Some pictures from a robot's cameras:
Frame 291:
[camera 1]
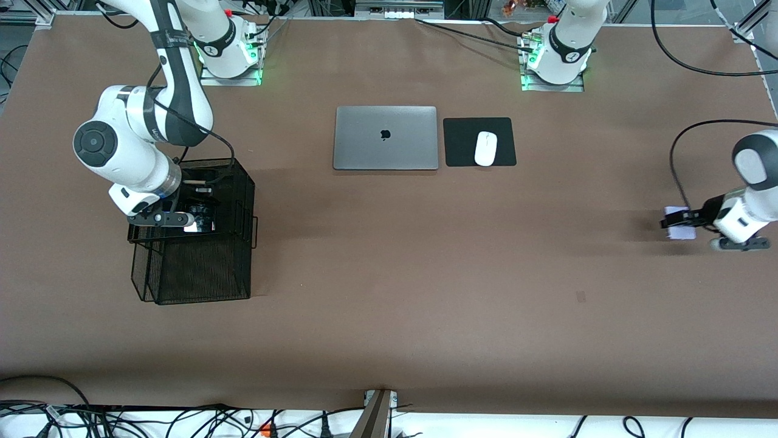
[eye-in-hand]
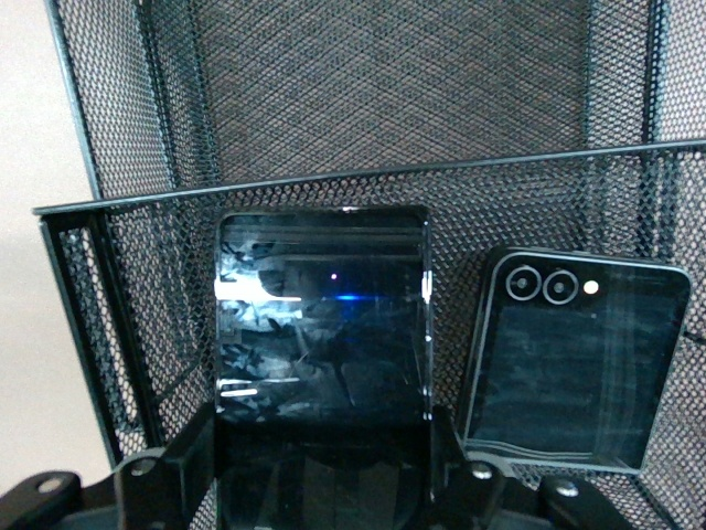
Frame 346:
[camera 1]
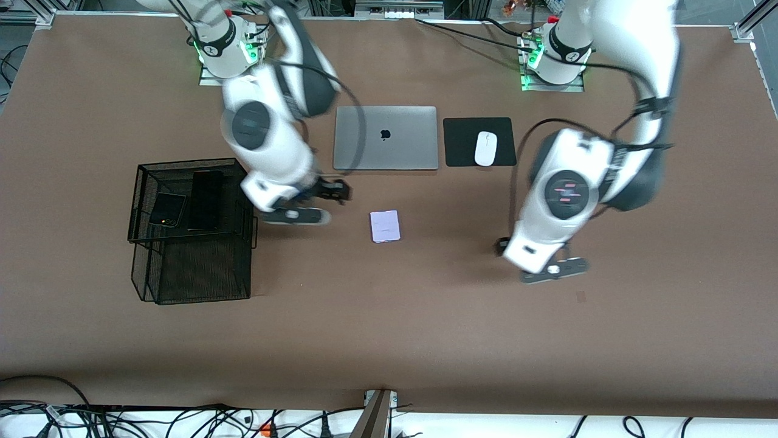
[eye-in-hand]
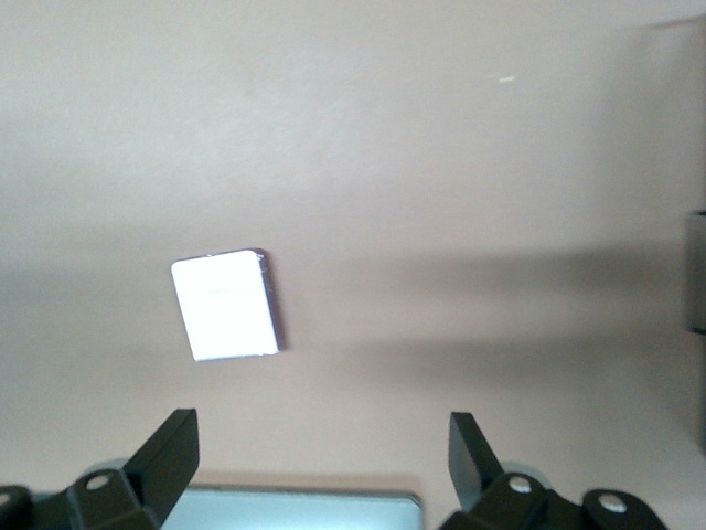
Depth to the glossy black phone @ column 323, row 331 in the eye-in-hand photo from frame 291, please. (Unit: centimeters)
13.4
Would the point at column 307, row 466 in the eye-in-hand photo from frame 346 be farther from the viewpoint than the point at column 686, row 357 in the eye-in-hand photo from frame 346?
Yes
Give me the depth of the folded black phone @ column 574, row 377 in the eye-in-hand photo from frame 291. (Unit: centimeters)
15.3
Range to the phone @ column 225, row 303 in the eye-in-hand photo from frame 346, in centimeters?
35.2
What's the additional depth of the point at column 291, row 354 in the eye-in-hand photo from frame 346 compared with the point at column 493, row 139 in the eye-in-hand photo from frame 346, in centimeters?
4.8
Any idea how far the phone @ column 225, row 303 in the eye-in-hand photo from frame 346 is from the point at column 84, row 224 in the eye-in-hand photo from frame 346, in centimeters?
13.8
